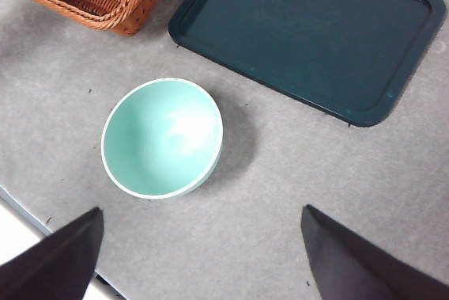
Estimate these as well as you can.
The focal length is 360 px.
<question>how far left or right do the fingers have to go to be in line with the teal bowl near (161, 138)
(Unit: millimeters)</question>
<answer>left: 44 millimeters</answer>
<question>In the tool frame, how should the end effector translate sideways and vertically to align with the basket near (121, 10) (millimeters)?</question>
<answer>left: 89 millimeters / up: 54 millimeters</answer>
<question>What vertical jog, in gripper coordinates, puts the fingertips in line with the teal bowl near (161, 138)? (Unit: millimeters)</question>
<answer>down: 74 millimeters</answer>
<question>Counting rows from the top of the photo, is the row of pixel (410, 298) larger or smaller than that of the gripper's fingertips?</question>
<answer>larger</answer>
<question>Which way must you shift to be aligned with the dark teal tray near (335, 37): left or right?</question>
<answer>right</answer>
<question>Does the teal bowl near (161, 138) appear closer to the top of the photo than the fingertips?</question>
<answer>yes</answer>
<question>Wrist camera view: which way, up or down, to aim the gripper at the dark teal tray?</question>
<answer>up</answer>
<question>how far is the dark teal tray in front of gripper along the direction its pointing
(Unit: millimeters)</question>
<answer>approximately 284 millimeters</answer>
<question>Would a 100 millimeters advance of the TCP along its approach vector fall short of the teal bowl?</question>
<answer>yes</answer>
